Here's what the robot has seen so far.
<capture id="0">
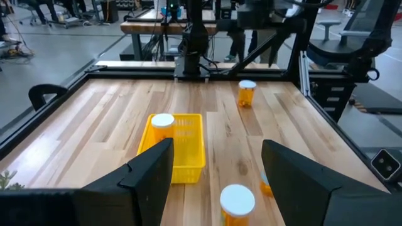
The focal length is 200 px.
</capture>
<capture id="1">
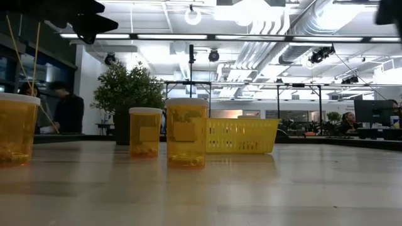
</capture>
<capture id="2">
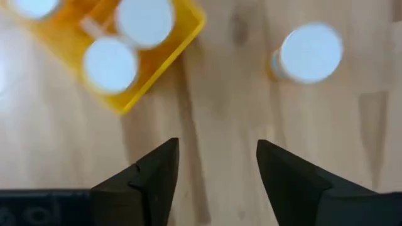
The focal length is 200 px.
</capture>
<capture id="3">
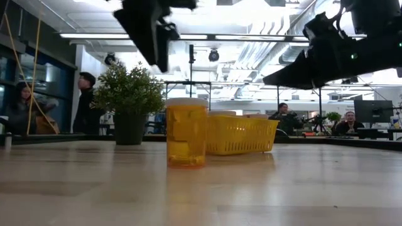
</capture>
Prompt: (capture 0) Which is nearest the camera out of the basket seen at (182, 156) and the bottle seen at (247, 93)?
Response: The basket is nearer.

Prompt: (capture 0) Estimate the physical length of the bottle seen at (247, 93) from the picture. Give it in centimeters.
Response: Approximately 7.7 cm.

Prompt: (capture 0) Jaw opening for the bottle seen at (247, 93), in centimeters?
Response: Maybe 4.3 cm.

